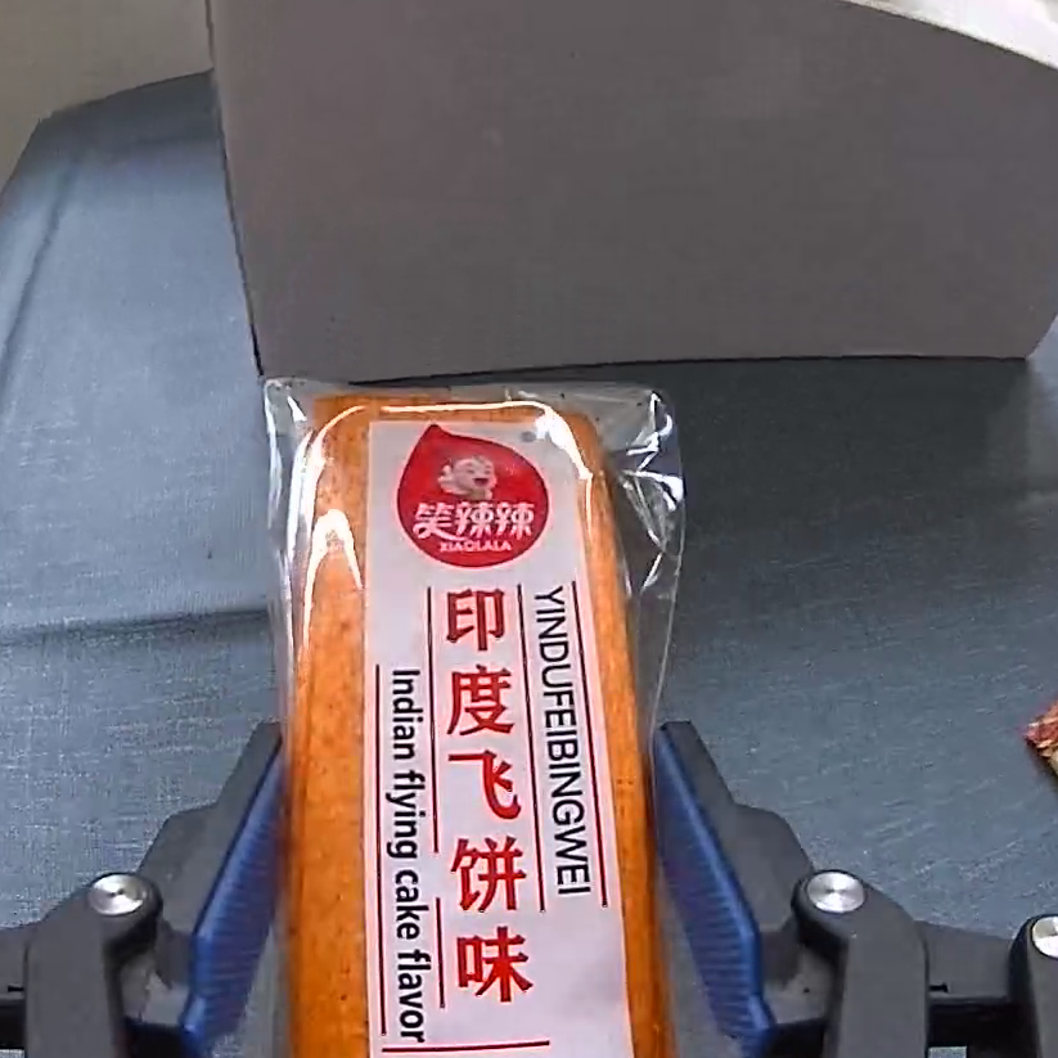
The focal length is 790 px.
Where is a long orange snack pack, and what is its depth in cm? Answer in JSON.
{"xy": [475, 964], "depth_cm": 9.7}
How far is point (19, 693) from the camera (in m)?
0.158
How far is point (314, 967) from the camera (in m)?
0.096
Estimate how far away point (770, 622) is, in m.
0.182
